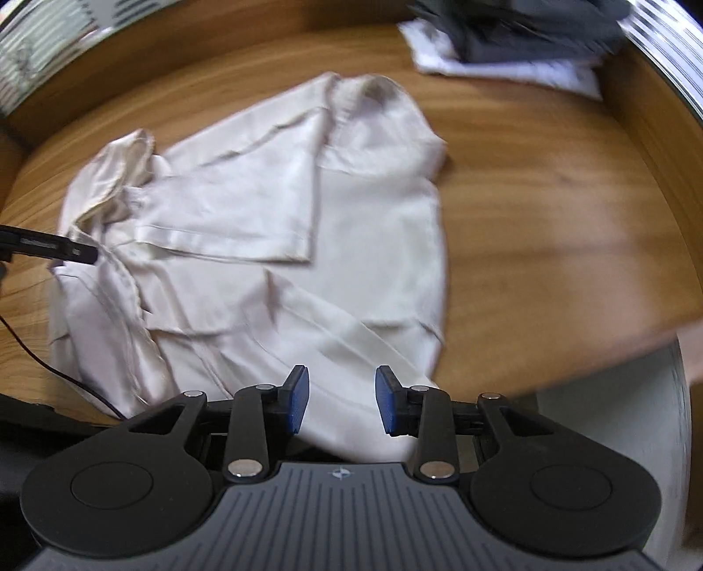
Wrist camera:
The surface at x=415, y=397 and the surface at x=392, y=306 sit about 16.2 cm from each other.
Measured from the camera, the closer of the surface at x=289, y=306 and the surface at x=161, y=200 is the surface at x=289, y=306.
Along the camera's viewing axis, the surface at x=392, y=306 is 25.7 cm out.
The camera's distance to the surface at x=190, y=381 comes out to 25.6 cm.
